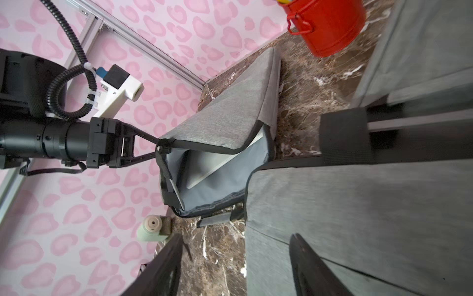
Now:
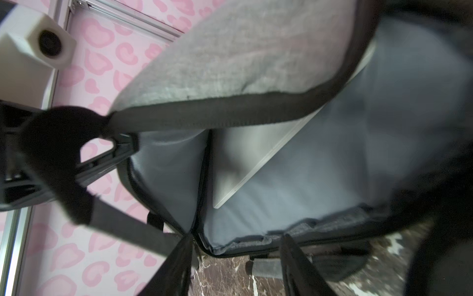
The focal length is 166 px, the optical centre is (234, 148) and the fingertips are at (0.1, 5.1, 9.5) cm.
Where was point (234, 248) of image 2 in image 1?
[194, 211]
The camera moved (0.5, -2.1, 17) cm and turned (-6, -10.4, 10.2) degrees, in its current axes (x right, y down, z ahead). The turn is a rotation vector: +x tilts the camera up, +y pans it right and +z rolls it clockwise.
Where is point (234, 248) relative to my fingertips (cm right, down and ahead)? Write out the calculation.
Same point in image 1: (194, 211)
Lens distortion: small
With the camera's turn undone = (194, 211) rotated by (6, 10.4, -10.2) degrees = (235, 194)
Disparity in y = 194 − 248 = -54 px
Pixels from centre = 194 − 148 = 46 px
Depth = (focal length × move down − pixels from centre × move ahead) / disparity = (166 × (-2.1) − 46 × 17) / (-54) = (-348.6 − 782) / (-54) = -1130.6 / (-54) = 20.9 cm
Right of the camera ≈ 0.0 cm
Down from the camera ≈ 11.7 cm
Offset = (right, down, depth) − fingertips = (0.0, 11.7, 20.9) − (0.1, 5.1, 9.5) = (-0.1, 6.6, 11.4) cm
If I closed now, would that point be between the fingertips? no
